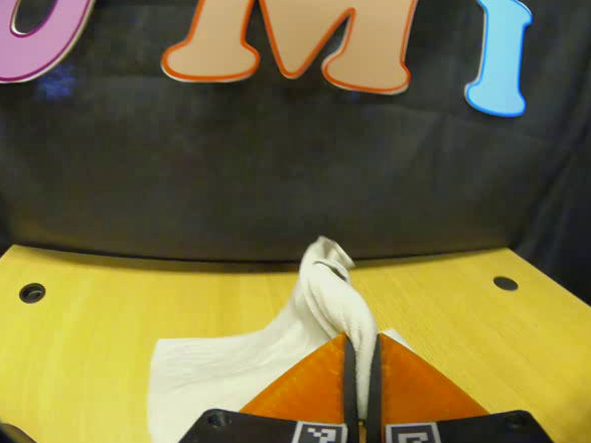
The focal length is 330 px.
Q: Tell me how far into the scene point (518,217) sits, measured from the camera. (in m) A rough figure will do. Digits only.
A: 0.53
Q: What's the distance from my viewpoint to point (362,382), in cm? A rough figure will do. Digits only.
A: 10
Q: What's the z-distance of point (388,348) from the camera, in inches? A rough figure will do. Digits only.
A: 5
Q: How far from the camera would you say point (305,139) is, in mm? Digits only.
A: 366
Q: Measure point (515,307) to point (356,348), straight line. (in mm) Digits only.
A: 459
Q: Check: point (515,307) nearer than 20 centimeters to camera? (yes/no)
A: no
